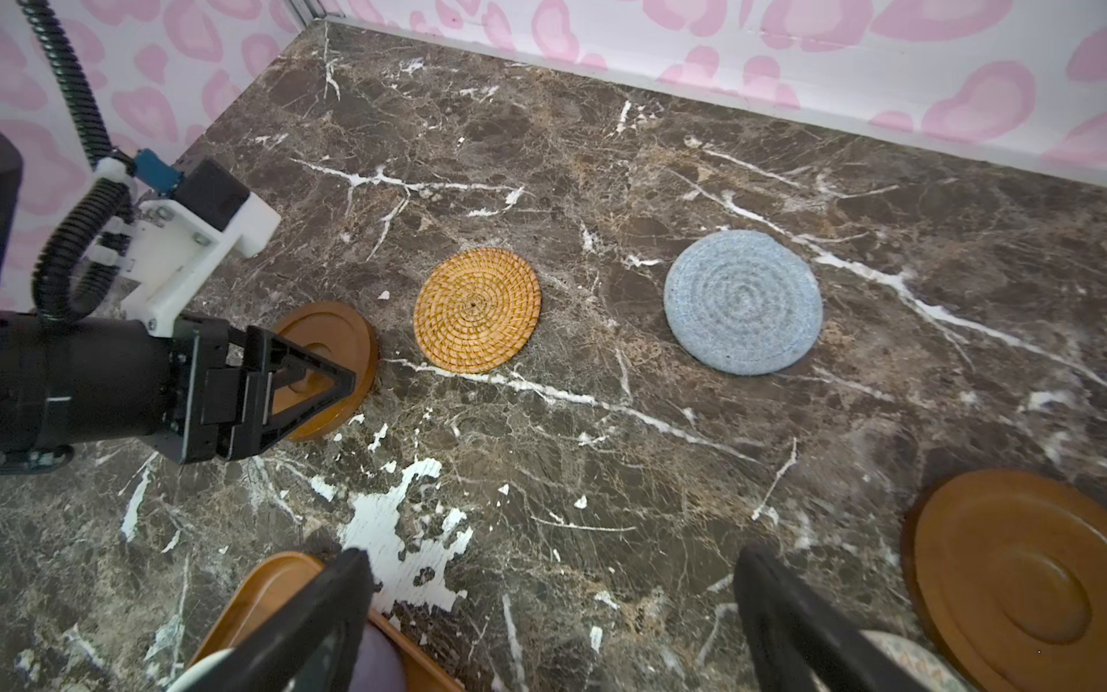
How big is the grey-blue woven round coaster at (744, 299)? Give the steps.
Real span ≈ 10.5 cm
Opposite edges: (664, 302), (821, 302)
Span in the image = 821 - 664 = 157 px
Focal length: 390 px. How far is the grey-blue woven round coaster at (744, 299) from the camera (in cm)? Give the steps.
Depth = focal length * real span / span in the image = 390 * 10.5 / 157 = 26.1 cm
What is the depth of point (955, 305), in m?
0.258
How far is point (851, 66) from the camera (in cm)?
32.0
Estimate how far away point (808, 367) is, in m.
0.258
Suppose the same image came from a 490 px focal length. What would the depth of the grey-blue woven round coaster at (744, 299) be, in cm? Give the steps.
Depth = focal length * real span / span in the image = 490 * 10.5 / 157 = 32.8 cm
